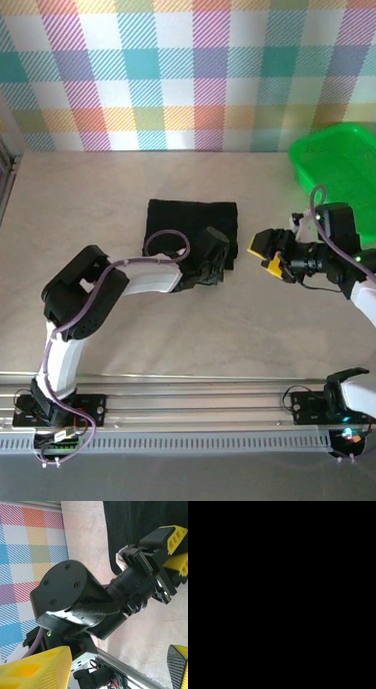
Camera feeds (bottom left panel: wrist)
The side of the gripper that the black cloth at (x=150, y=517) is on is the right.
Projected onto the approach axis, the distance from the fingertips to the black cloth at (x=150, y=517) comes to 10.1 in.
